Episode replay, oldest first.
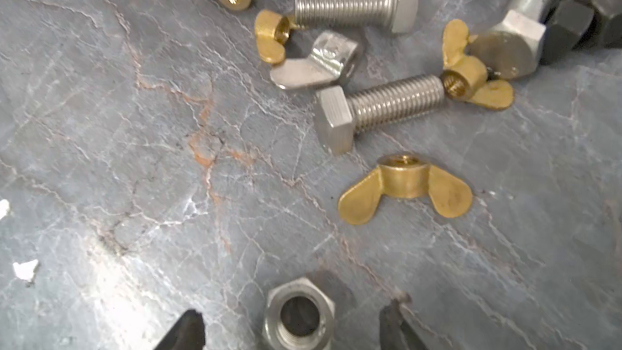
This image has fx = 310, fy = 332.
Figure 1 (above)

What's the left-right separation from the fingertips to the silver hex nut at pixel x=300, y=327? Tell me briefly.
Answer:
Maybe 6mm right.
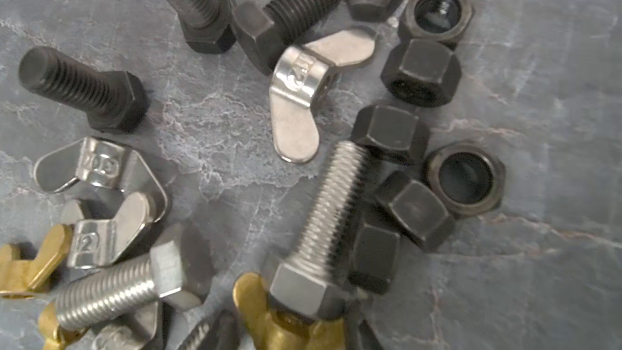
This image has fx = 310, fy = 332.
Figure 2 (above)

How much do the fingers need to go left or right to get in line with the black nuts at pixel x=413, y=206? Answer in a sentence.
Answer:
My estimate is 36mm right.
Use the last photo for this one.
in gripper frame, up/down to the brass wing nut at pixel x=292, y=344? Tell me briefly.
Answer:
About 3mm down.
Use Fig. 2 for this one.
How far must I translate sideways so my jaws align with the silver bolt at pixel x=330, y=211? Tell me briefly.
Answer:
About 15mm right.
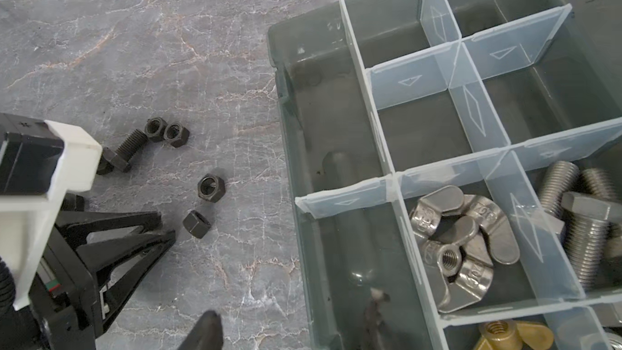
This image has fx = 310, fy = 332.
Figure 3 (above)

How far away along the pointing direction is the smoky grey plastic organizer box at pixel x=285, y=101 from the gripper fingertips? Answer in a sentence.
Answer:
It's 164mm.
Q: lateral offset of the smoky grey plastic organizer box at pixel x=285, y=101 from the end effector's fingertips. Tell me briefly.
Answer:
Estimate: 2mm right.
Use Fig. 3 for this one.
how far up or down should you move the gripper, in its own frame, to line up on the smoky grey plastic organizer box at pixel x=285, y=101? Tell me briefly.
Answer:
13mm up.
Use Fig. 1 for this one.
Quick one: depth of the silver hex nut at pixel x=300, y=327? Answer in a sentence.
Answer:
It's about 116mm away.
